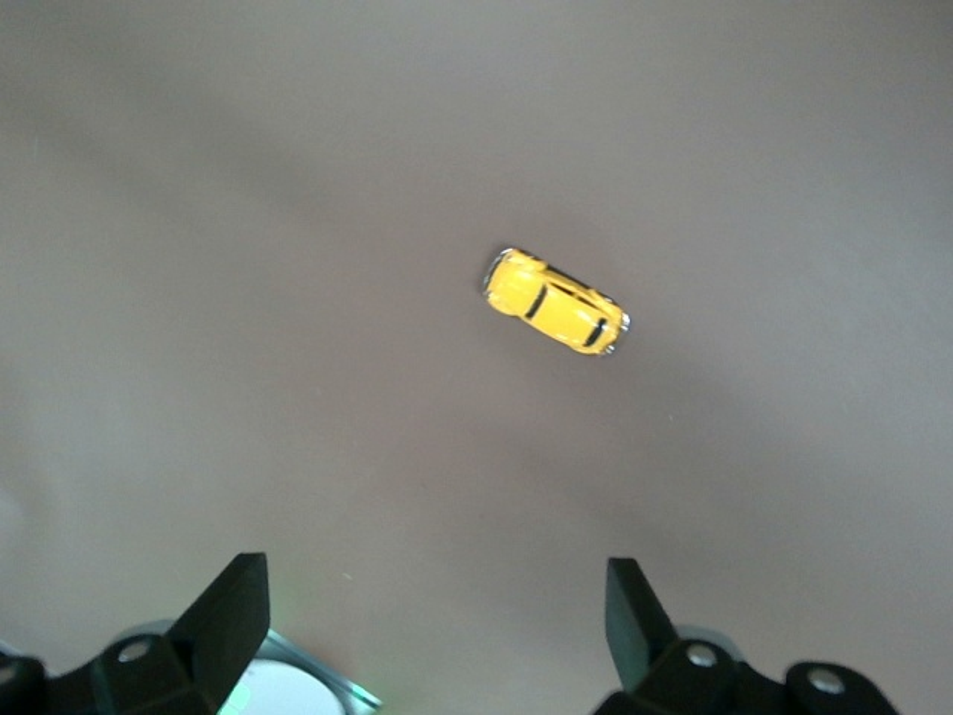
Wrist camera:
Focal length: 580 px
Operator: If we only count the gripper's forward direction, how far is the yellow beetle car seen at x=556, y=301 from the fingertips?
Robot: 261 mm
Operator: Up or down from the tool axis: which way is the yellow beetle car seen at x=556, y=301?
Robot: up
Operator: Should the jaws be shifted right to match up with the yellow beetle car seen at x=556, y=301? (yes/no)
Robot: yes
